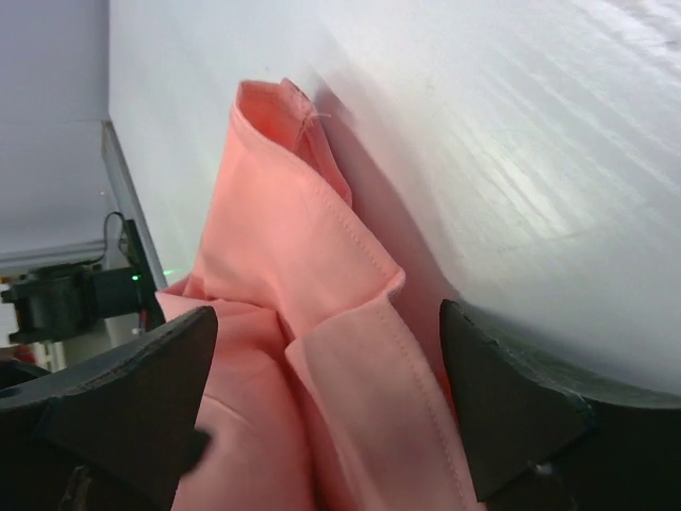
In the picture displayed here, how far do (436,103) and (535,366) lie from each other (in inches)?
3.27

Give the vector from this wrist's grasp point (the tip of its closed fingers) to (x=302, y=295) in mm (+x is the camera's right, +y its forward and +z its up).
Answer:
(-10, 12, 5)

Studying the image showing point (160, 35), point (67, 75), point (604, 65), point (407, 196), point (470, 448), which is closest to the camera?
point (604, 65)

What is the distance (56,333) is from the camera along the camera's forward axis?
0.472 metres

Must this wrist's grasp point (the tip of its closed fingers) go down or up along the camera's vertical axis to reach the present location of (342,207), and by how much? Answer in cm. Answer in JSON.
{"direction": "up", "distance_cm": 3.6}

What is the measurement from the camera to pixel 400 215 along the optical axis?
15.1 centimetres

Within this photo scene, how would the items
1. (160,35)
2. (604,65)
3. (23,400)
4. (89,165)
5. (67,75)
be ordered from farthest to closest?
1. (89,165)
2. (67,75)
3. (160,35)
4. (604,65)
5. (23,400)

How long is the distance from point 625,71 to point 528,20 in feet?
0.091

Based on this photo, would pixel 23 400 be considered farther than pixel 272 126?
No

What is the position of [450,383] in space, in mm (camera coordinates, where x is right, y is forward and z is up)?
(35, 135, -40)

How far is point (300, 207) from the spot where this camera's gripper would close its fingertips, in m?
0.039

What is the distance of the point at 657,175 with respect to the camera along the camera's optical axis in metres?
0.089

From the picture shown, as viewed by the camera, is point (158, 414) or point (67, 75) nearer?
point (158, 414)

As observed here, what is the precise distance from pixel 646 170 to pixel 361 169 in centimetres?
9.4

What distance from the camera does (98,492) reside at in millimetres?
77

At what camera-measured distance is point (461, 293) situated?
13.6 cm

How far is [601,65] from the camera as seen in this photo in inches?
3.68

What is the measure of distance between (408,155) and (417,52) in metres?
0.032

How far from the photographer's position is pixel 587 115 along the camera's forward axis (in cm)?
9.7

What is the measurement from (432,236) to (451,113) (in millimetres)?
39

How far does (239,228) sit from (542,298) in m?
0.125

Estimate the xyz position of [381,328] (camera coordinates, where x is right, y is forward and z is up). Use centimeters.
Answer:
(1.2, 13.0, -2.2)

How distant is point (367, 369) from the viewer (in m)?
0.135

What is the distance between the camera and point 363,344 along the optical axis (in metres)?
0.136

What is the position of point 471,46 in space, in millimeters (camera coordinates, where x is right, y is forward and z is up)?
(36, 117, 60)

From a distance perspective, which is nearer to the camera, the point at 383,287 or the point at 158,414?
the point at 158,414

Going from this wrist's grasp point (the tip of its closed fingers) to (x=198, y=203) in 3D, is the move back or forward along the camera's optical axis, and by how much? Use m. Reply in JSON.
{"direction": "forward", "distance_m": 0.169}
